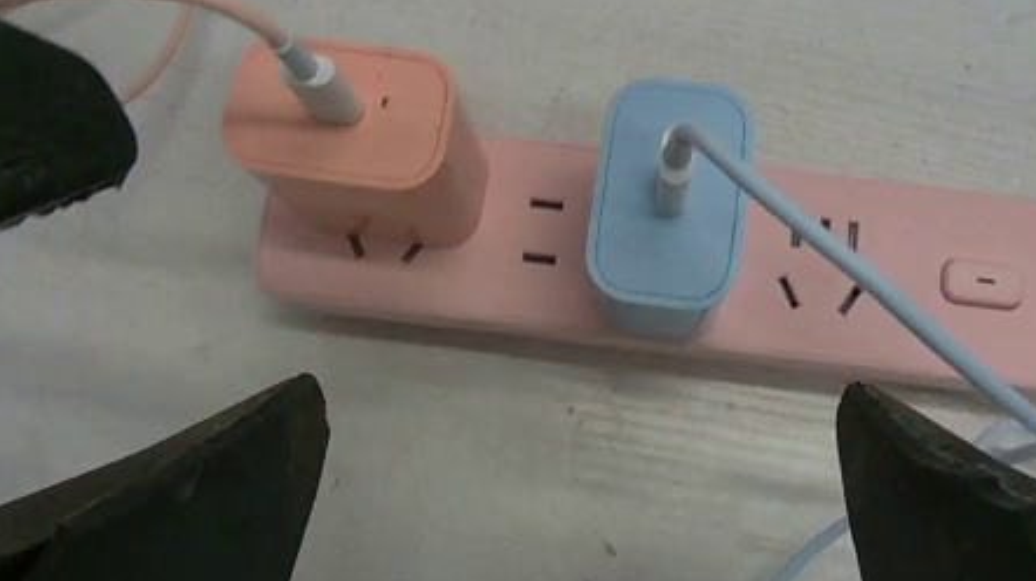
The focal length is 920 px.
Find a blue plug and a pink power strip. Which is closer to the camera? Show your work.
Blue plug: pixel (659, 268), depth: about 16.1 cm
Pink power strip: pixel (1034, 284), depth: about 20.3 cm
Comparison: 16.1 < 20.3
Answer: blue plug
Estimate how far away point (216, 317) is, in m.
0.230
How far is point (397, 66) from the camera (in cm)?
16.9
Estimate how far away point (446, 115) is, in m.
0.167
